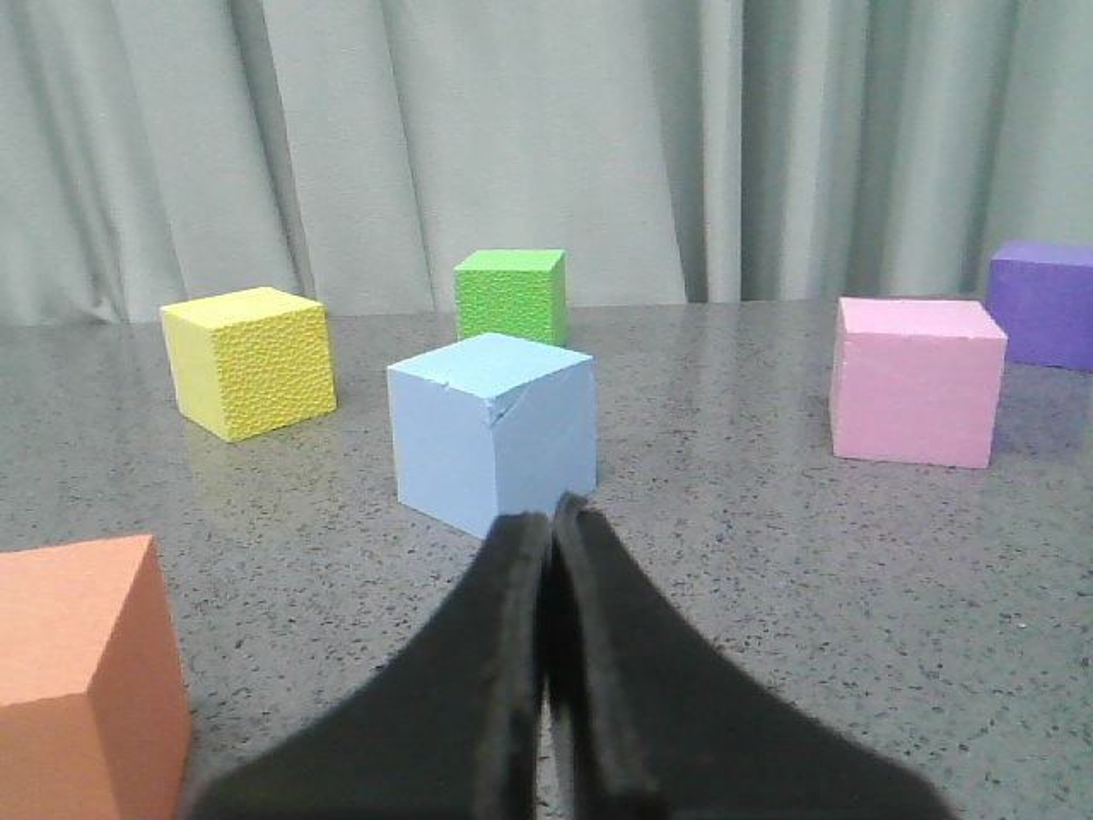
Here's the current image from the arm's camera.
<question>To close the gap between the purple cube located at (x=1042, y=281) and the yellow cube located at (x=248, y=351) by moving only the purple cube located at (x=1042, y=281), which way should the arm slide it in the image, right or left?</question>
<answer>left</answer>
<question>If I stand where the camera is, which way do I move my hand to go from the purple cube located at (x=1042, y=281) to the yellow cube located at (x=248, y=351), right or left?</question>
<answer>left</answer>
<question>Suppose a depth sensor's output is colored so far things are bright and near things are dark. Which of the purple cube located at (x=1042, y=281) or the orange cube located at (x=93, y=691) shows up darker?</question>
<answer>the orange cube</answer>
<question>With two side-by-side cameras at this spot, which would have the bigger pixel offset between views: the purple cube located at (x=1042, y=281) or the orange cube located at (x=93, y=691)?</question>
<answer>the orange cube</answer>
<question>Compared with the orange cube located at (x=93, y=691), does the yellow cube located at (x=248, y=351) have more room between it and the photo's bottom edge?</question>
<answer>yes</answer>
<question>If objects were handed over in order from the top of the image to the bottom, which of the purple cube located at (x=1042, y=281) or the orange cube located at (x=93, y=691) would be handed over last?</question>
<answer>the orange cube</answer>
